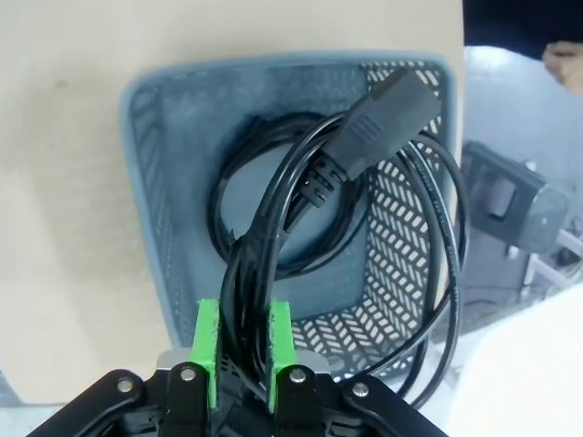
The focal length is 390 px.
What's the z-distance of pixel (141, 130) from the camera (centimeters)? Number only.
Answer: 23.8
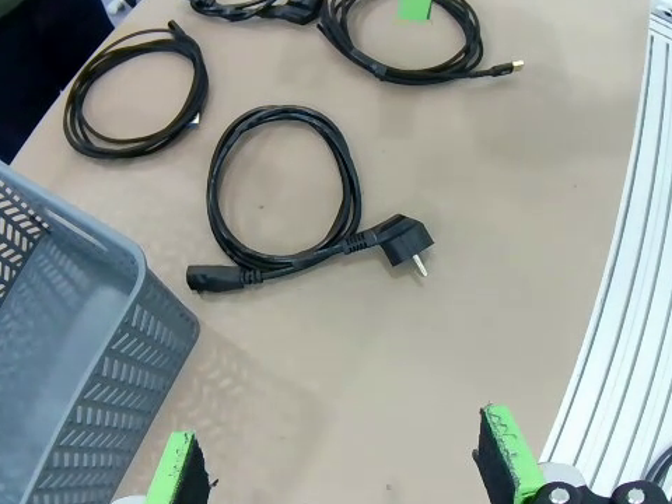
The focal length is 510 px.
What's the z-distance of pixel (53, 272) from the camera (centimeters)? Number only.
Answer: 42.7
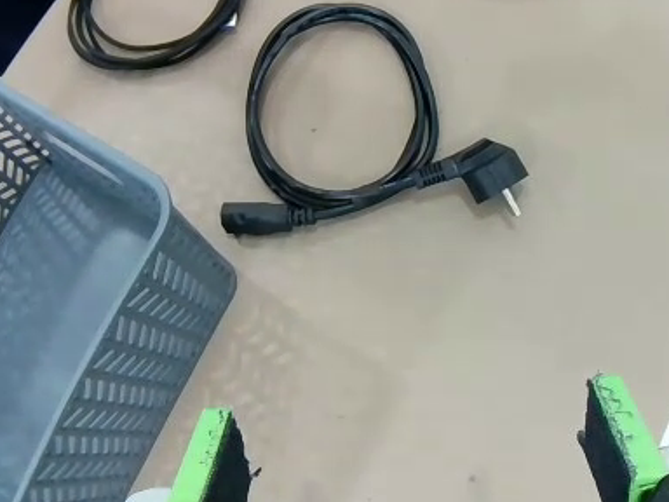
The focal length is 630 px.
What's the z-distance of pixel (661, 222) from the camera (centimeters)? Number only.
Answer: 36.8
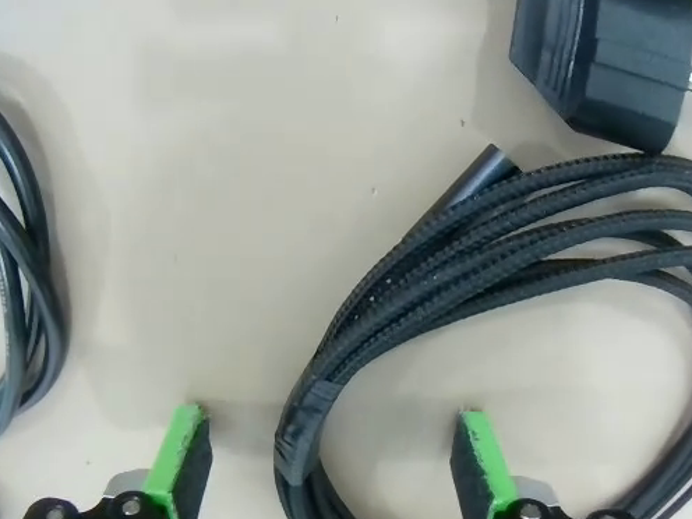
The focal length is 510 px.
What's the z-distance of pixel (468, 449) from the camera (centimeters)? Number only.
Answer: 12.1
